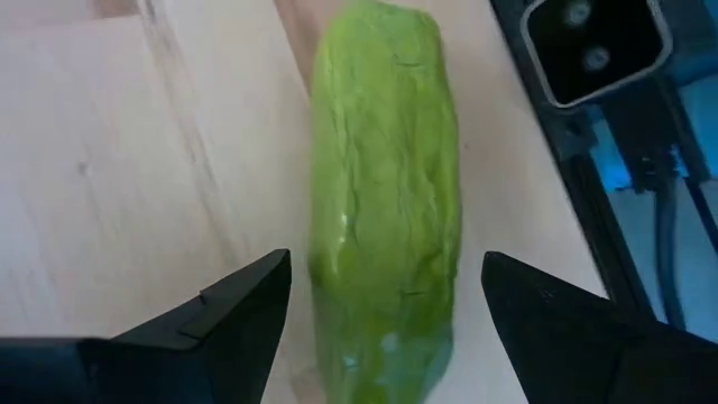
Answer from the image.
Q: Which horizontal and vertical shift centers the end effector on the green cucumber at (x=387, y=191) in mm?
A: 4 mm to the left and 28 mm up, then it's aligned.
